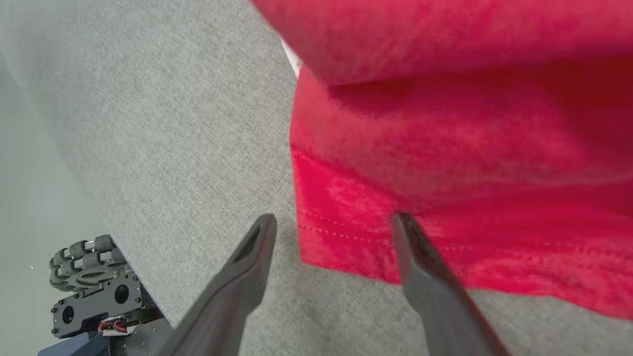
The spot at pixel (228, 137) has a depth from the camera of 12.6 cm.
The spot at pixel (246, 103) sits 12.5 cm from the camera.
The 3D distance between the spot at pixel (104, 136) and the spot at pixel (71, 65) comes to 7.1 cm.
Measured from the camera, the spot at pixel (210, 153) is 13.0 cm away.
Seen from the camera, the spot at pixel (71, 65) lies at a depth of 19.2 cm.
